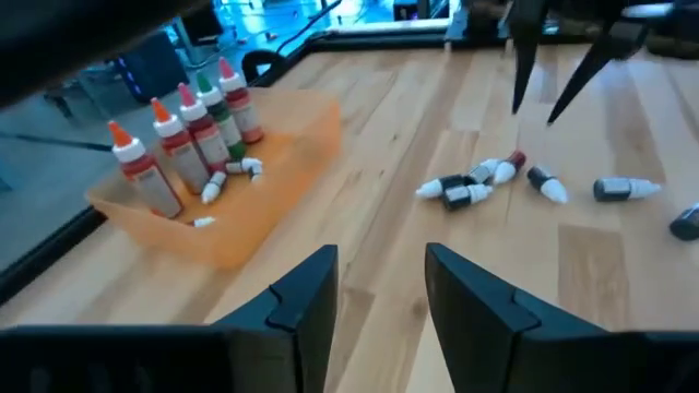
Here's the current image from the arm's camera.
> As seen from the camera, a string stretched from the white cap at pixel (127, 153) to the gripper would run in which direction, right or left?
Right.
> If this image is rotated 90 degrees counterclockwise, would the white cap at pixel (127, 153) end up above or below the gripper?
Below.
